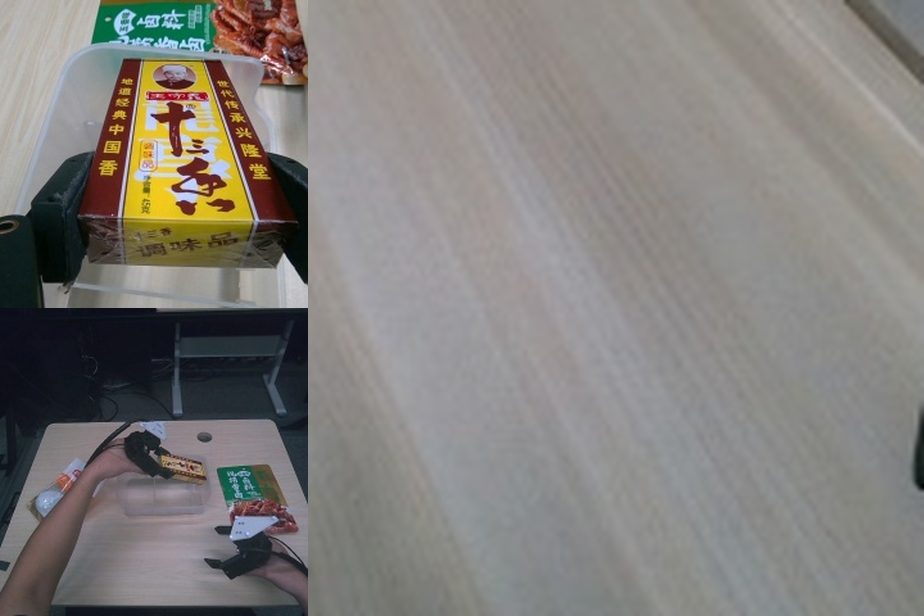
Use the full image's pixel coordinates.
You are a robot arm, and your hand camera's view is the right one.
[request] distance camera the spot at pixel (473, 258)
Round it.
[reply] 17 centimetres
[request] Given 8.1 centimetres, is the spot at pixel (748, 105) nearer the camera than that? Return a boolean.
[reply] False
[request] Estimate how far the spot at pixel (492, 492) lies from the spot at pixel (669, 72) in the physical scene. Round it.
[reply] 9 centimetres
